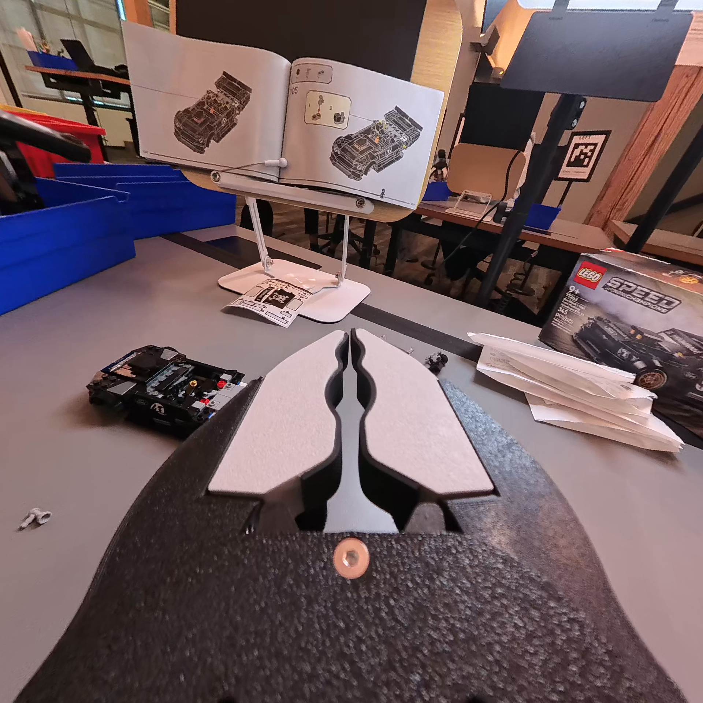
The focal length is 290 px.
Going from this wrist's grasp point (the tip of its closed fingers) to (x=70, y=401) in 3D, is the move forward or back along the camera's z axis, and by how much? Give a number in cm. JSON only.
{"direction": "forward", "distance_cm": 11.7}

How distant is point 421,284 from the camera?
254.2 centimetres

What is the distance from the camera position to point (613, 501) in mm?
253

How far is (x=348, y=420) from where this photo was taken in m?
0.288

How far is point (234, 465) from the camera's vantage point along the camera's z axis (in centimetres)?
6.9

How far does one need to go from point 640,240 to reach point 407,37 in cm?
123.1

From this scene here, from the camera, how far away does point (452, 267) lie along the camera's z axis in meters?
2.228

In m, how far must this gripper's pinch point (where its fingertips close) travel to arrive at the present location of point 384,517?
0.151

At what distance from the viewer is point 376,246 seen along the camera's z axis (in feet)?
10.673

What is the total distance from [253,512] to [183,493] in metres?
0.016

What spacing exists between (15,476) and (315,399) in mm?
262

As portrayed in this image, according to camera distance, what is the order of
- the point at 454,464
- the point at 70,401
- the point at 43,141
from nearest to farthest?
the point at 454,464 → the point at 70,401 → the point at 43,141

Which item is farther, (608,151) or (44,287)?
(608,151)

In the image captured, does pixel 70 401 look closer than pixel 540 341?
Yes

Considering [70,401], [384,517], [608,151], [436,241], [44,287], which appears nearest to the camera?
[384,517]

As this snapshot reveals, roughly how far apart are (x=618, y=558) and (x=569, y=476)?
2.57 inches

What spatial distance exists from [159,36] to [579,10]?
476mm

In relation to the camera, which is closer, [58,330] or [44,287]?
[58,330]

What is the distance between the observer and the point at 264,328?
39.5 cm

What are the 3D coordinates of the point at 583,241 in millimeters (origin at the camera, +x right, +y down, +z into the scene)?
(1048, -499, 1333)

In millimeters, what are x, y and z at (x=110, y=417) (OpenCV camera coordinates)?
(-207, 57, 254)

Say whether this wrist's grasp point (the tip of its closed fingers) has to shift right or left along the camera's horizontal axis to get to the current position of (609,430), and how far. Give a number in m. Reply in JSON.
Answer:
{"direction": "right", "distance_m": 0.272}

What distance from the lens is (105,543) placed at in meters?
0.181

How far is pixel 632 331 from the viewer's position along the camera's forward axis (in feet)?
1.184

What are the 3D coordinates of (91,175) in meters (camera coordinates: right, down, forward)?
(-0.565, -0.382, 0.641)

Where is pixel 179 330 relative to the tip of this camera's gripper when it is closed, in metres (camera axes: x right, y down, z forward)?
(-0.214, -0.018, 0.223)

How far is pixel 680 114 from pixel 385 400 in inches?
106.54
